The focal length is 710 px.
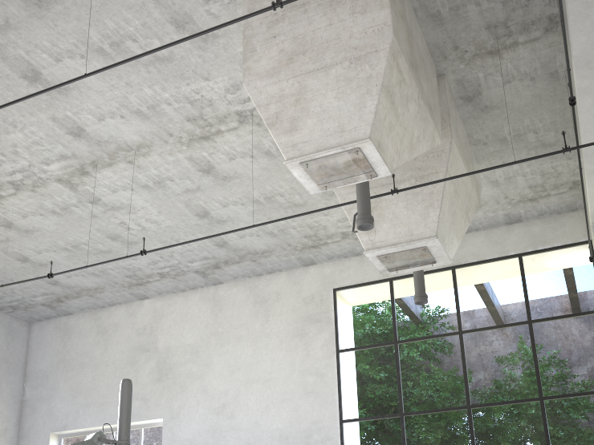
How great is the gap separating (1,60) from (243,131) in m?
3.94

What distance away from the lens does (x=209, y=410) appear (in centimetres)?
1724

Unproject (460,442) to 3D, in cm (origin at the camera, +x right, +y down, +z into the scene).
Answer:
(605, 813, 2524)

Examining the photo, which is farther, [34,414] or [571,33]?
[34,414]

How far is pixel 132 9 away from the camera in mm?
10038

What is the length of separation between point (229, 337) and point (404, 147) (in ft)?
33.5

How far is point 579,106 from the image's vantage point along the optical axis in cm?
1097

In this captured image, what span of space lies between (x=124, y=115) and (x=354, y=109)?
5317mm

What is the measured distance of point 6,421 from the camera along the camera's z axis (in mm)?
19134

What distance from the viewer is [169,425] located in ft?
57.5

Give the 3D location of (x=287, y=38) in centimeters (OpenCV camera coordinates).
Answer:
(-11, -224, 903)

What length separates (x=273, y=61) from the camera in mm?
8974

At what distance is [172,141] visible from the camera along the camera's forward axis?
12.8 meters

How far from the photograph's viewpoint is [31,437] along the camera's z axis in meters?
19.2

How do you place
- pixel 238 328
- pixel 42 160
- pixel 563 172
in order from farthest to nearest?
pixel 238 328 > pixel 563 172 > pixel 42 160

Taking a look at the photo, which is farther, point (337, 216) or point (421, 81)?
point (337, 216)

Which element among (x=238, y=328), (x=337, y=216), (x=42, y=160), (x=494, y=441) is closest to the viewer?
(x=42, y=160)

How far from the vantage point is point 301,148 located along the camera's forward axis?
8.24 metres

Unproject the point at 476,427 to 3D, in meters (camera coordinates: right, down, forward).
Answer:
(6.73, 7.67, 25.65)

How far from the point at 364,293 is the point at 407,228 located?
20212mm

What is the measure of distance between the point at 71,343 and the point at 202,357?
4.49m

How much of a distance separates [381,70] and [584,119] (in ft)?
15.3

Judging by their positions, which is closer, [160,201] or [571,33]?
[571,33]
